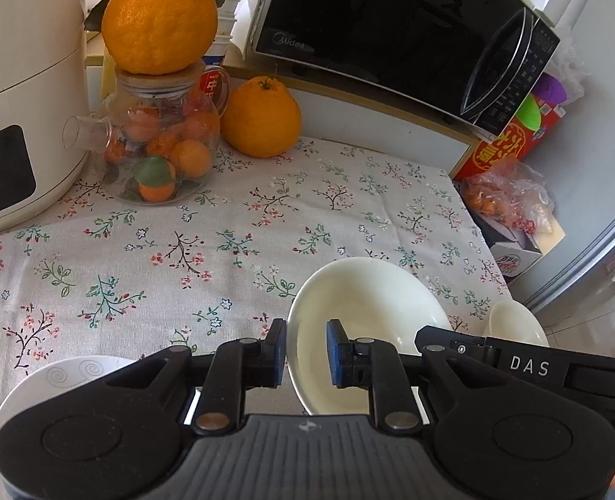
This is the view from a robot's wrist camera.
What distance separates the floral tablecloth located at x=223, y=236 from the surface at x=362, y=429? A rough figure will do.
It comes to 258 mm.

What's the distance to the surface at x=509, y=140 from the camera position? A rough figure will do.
661 mm or so.

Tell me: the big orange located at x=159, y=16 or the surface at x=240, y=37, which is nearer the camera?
the big orange located at x=159, y=16

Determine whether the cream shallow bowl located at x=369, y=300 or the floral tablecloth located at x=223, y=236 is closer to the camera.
I'd say the cream shallow bowl.

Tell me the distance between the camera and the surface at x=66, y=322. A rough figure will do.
190 mm from the camera.

